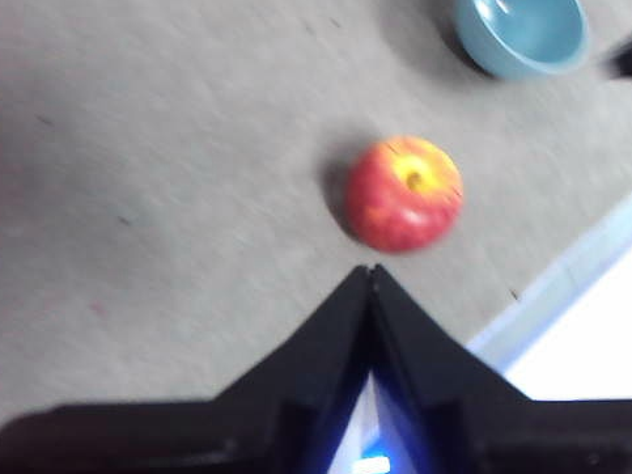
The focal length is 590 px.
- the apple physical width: 83 millimetres.
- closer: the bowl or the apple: The apple.
